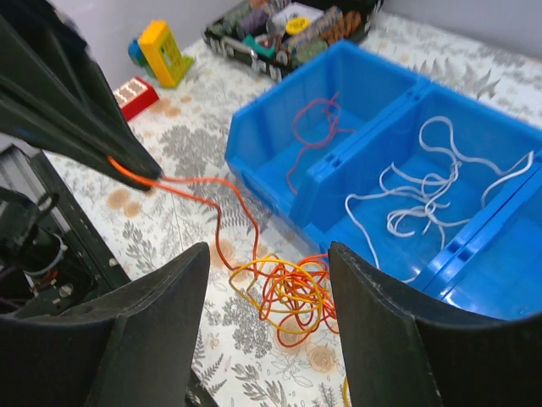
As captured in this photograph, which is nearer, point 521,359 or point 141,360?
point 521,359

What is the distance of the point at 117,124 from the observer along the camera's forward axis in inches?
6.25

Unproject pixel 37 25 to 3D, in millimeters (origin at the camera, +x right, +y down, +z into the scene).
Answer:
(-100, -77, 141)

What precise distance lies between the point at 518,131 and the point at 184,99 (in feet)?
1.796

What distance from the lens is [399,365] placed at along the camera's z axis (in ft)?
0.224

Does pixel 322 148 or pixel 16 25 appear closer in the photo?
pixel 16 25

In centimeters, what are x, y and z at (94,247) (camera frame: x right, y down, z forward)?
(-27.2, 6.1, 50.8)

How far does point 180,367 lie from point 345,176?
0.313 m

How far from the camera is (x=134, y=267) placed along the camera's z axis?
46.8 cm

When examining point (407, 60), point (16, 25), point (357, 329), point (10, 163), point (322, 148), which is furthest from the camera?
point (10, 163)

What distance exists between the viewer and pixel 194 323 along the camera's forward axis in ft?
0.400

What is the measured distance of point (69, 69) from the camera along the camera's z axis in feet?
0.469

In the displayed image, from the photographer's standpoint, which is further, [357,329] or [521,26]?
[521,26]

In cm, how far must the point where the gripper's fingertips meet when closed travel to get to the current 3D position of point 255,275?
27.9

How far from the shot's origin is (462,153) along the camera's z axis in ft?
1.360

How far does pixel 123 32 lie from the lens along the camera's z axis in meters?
0.692

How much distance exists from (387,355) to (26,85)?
0.146m

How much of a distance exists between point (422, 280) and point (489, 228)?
0.250 feet

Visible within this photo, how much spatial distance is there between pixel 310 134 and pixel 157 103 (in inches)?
13.02

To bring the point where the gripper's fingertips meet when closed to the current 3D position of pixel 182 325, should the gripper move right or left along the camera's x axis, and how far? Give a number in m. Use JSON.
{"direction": "left", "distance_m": 0.027}

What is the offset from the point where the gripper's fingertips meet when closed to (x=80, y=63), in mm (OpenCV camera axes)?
(-95, -92, 17)

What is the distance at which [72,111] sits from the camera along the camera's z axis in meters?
0.127

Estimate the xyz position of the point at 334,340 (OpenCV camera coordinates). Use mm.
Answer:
(71, 149, 371)

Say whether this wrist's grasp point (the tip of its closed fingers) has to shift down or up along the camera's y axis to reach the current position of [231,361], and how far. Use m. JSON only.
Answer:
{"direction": "down", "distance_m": 0.157}

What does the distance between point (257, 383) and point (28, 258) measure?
348 millimetres

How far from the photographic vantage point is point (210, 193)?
1.688 feet

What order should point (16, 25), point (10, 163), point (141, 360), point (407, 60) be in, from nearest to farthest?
1. point (141, 360)
2. point (16, 25)
3. point (407, 60)
4. point (10, 163)
